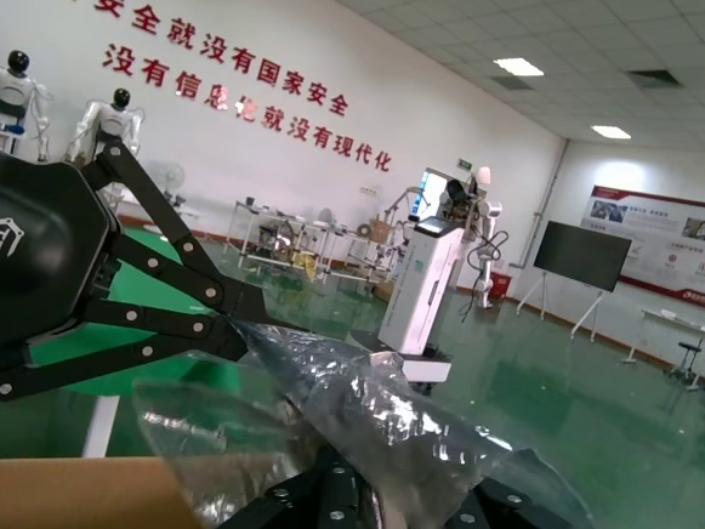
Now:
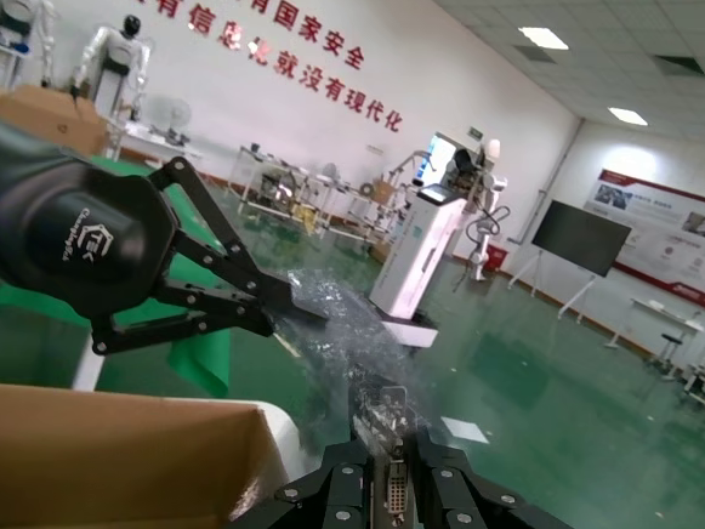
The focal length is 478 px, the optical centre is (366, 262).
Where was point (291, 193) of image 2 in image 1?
[290, 242]
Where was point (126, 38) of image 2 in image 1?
[117, 110]
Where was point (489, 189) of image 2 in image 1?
[485, 216]
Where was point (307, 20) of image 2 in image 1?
[289, 75]
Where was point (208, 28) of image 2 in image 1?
[194, 93]
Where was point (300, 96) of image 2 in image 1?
[289, 147]
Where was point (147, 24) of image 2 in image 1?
[136, 95]
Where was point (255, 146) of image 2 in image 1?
[250, 199]
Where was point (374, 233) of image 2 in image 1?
[376, 273]
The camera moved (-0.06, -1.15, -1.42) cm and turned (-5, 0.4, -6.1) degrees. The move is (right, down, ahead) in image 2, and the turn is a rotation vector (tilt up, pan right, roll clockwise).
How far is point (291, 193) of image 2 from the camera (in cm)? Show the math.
In image 1: (290, 242)
Lens distortion: small
With the camera's turn undone = (290, 242) rotated by (5, -0.4, 6.1) degrees = (291, 192)
Shift in y = 192 - 193 = -1 px, too small to triangulate
Estimated depth ≈ 554.8 cm
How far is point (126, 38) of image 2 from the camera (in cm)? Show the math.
In image 1: (117, 110)
Lens distortion: small
With the camera's turn undone = (117, 110) rotated by (5, -0.4, 6.1) degrees = (124, 35)
Shift in y = 35 - 38 = -3 px, too small to triangulate
Estimated depth ≈ 446.4 cm
